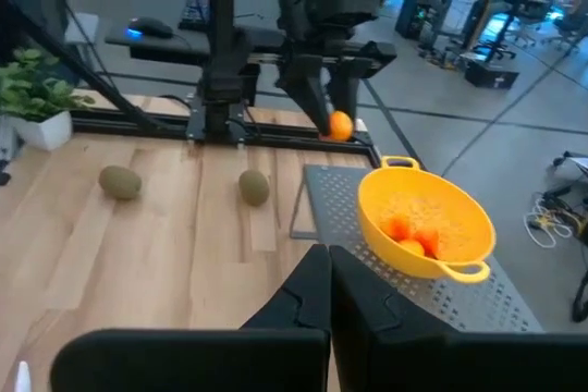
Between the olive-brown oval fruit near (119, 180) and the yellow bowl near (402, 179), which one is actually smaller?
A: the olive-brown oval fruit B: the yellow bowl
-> A
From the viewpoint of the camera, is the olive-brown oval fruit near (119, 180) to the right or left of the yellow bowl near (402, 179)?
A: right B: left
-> B
